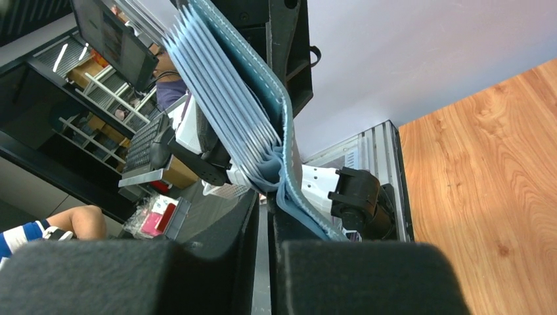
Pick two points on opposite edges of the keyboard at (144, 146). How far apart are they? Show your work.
Actual size ≈ 15.0 cm
Endpoints: (135, 169), (156, 117)
Size in pixels = √((156 - 135)² + (169 - 117)²) = 56 px
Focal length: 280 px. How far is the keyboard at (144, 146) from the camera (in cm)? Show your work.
Distance from the camera = focal length · actual size / size in pixels = 280 · 15.0 / 56 = 75.0 cm
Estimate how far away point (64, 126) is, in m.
3.968
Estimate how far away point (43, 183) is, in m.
3.404
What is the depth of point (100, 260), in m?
0.032
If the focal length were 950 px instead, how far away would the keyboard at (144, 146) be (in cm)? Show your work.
Distance from the camera = focal length · actual size / size in pixels = 950 · 15.0 / 56 = 254.5 cm
